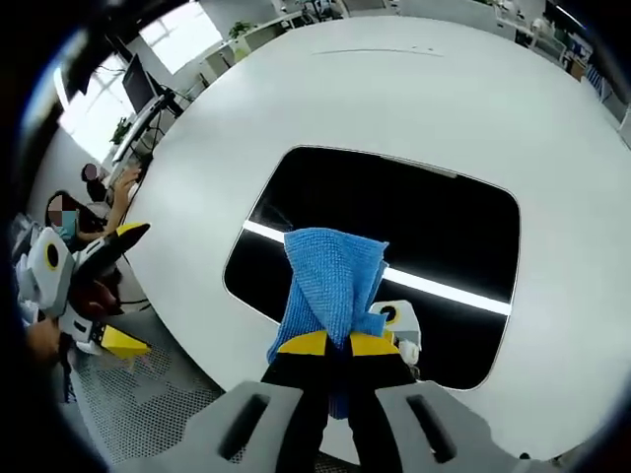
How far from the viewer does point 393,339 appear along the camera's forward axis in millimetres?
115

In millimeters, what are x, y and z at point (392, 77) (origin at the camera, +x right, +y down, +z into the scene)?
(100, -244, 231)

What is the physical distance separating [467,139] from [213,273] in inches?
11.71

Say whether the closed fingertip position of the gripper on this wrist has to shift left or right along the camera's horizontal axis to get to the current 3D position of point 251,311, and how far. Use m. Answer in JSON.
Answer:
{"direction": "left", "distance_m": 0.074}

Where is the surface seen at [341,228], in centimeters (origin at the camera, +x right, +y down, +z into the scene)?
(1.2, -0.8, 15.9)

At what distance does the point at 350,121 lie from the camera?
8.23 inches

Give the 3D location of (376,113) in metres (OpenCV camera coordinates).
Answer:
(0.057, -0.145, 0.204)

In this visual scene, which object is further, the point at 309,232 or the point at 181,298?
the point at 181,298

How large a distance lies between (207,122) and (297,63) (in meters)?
0.237

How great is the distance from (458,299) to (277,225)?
0.508 ft

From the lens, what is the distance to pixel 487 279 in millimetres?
113

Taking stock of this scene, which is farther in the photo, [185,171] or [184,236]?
[185,171]

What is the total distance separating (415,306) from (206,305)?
18.8cm

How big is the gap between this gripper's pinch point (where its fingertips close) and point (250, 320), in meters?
0.082

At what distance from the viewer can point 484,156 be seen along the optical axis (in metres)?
0.150

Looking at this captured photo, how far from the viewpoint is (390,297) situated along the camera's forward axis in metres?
0.131

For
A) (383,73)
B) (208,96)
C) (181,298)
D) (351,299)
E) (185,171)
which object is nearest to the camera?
(351,299)

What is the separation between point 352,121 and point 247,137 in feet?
0.486

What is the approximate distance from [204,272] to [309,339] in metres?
0.154

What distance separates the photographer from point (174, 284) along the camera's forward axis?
0.655 ft

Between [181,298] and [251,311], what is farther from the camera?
[181,298]

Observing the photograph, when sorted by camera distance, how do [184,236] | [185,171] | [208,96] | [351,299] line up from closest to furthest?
1. [351,299]
2. [184,236]
3. [185,171]
4. [208,96]

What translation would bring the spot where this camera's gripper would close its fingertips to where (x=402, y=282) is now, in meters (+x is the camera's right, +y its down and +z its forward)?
(0.040, -0.026, 0.005)

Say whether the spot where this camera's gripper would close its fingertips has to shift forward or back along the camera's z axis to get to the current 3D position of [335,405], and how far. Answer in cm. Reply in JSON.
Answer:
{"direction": "back", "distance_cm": 3.8}

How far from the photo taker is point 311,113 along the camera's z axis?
23.5 centimetres

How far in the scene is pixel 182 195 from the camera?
25.6cm

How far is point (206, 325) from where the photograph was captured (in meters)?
0.168
